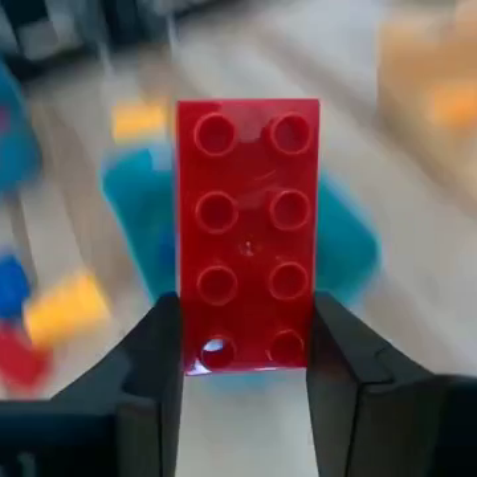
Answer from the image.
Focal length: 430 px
How much length does the red block have? Reply in plain English.
Probably 0.060m.
Let me know the depth of the red block. Reply in plain English.
Around 0.094m.
The red block less wide than 0.062m?
Yes
